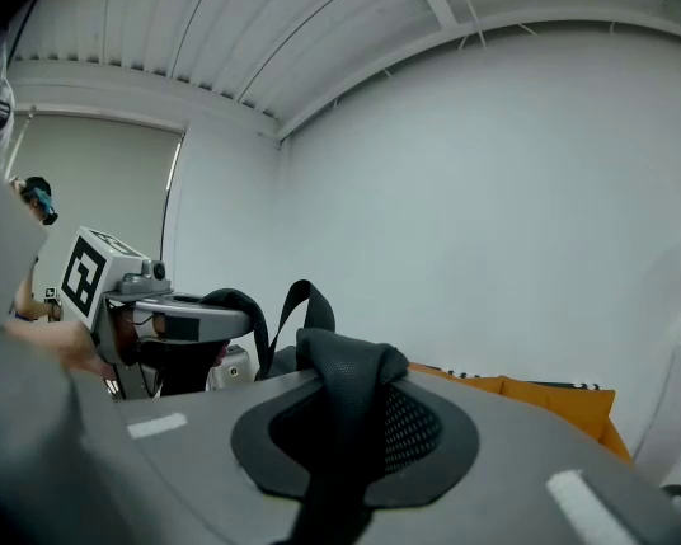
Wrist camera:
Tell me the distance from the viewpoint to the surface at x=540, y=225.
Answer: about 22.8in
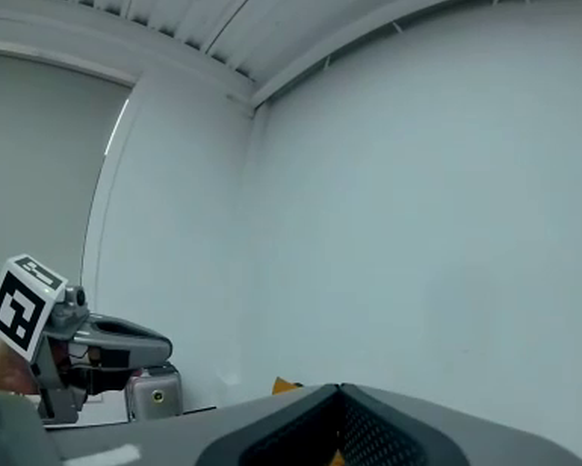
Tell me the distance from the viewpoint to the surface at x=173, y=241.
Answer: about 66.4in
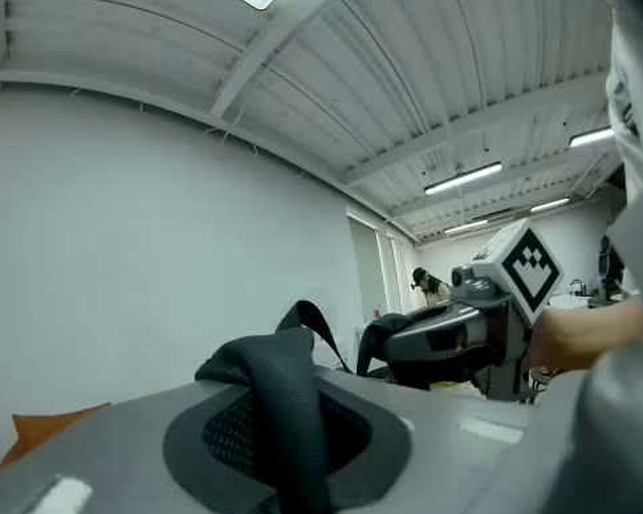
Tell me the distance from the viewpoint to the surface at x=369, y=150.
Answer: about 95.8in
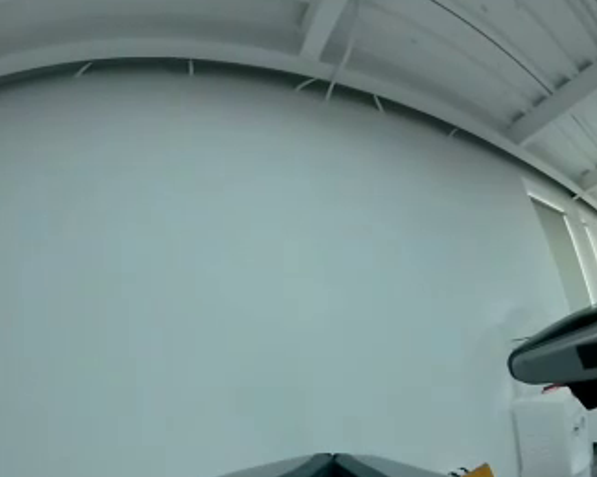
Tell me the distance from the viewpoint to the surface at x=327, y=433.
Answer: about 30.6in
